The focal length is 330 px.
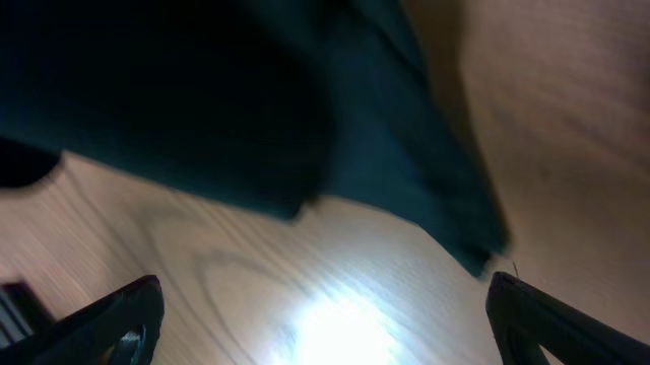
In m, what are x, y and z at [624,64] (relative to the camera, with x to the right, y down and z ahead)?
(0.192, -0.074, 0.208)

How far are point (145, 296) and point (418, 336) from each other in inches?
7.78

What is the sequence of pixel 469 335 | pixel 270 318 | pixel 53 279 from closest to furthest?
pixel 469 335
pixel 270 318
pixel 53 279

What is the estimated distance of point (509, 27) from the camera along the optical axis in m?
0.238

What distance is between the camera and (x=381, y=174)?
0.254 metres

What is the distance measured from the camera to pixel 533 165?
0.218 meters

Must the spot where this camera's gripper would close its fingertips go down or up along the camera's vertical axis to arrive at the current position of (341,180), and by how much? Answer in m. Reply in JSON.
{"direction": "up", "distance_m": 0.035}

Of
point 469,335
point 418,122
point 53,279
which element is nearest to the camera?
point 469,335

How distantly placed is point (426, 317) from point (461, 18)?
22.5 centimetres

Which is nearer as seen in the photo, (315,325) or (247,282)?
(315,325)

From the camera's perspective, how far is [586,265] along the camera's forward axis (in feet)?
0.651

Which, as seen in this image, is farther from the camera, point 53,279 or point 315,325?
point 53,279

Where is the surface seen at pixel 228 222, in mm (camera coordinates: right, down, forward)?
(-87, 39, 306)

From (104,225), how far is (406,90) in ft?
1.160

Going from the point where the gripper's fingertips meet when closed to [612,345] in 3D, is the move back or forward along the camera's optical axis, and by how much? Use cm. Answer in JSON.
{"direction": "back", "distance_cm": 3.7}

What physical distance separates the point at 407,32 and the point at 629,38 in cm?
13.9

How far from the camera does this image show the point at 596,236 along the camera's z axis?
0.199 m

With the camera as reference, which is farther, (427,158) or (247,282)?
(247,282)

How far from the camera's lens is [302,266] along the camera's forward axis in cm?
27.0

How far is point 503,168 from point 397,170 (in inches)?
2.81

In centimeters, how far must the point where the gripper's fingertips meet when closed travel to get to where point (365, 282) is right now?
16.3

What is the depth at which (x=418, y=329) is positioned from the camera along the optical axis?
0.752ft

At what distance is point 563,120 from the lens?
0.708 ft

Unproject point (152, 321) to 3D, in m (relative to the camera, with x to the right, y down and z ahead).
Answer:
(-0.047, 0.039, 0.091)

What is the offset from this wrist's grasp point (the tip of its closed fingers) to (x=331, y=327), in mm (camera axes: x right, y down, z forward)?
(8, 78, 158)

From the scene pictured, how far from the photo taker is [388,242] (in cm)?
24.7

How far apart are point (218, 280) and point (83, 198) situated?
22.3 centimetres
